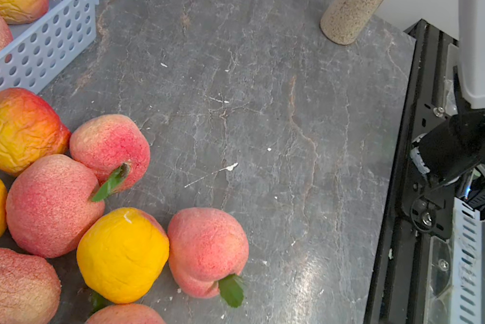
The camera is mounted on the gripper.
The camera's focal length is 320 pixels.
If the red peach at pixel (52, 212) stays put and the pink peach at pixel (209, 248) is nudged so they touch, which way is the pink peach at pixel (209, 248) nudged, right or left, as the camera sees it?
left
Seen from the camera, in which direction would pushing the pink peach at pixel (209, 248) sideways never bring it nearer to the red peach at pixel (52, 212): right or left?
right
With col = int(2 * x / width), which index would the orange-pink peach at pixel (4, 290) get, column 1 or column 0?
column 0
